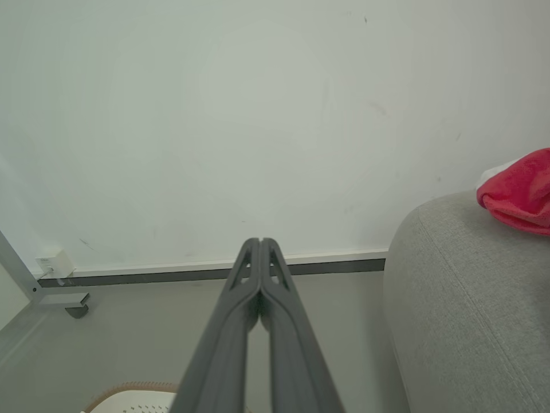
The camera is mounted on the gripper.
How far back from the lens is the point at column 332, row 256, in cm? A rough figure will do. Digits only. 77
Quick one: depth of the point at column 427, row 17, in cm? A rough figure will do. Digits only. 52
In this picture, how far from the camera is the point at column 75, row 384, in cm? A rough figure will do. Digits only. 61
